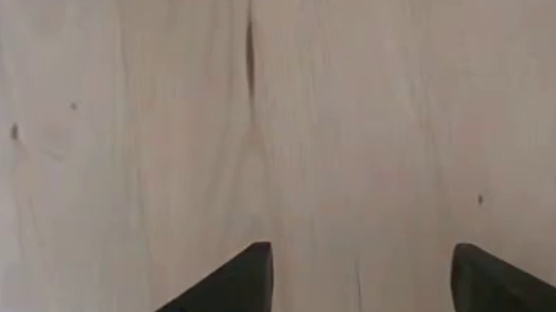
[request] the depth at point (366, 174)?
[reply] About 13.8 centimetres.
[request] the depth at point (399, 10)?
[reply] About 14.2 centimetres.
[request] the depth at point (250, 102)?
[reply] About 15.0 centimetres.
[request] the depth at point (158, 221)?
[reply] About 15.3 centimetres.
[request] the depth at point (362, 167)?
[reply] About 13.8 centimetres.
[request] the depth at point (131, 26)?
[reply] About 16.5 centimetres.
